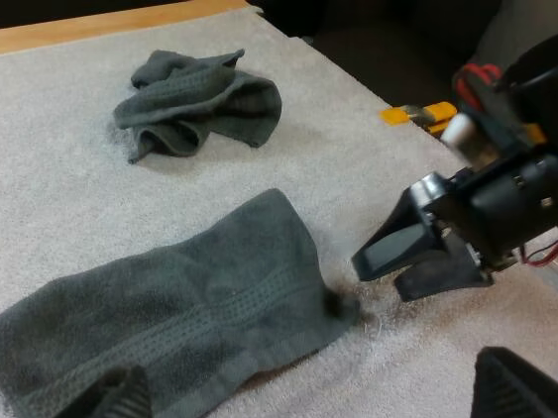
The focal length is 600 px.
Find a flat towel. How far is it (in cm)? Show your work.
Position in the image: (175, 308)
Edges: (118, 259), (212, 409)
Size in the image = √((212 - 118)² + (409 - 259)²) = 177 px
Actual size ≈ 13.7 cm
Distance = focal length × actual size / size in the image = 600 × 13.7 / 177 = 46.4 cm
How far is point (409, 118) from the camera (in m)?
0.757
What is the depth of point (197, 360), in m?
0.439
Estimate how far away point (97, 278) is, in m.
0.447
